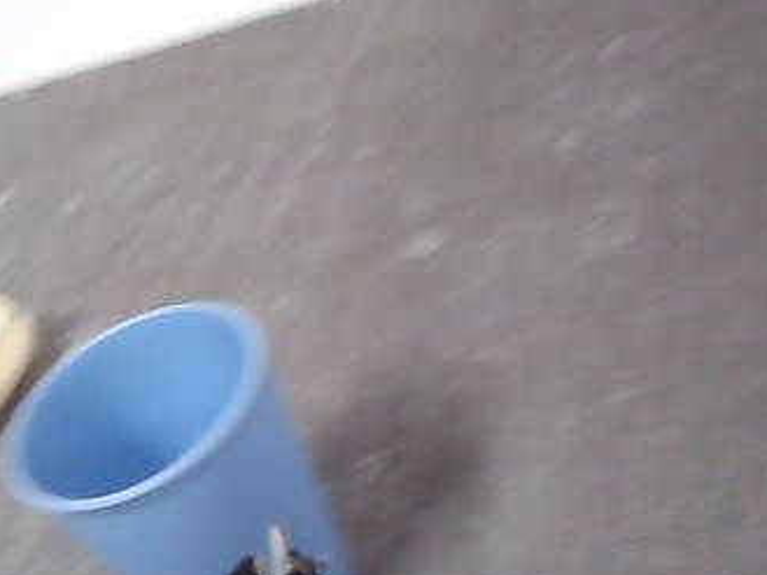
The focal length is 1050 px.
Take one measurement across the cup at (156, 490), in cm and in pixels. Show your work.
Real span ≈ 7.2 cm
Opposite edges: (63, 525), (297, 438)
Span in the image = √((297 - 63)² + (525 - 438)²) = 250 px
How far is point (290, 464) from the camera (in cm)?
31.0
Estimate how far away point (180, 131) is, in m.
0.683
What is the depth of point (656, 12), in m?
0.549
